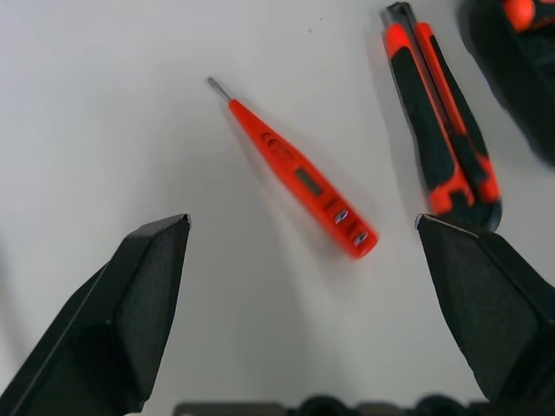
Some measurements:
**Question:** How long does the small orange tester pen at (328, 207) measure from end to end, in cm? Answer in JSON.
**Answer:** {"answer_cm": 11.7}

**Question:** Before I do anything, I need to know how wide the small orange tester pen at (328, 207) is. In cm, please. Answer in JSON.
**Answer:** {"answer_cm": 1.6}

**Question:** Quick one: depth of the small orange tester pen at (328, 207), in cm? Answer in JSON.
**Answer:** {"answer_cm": 16.6}

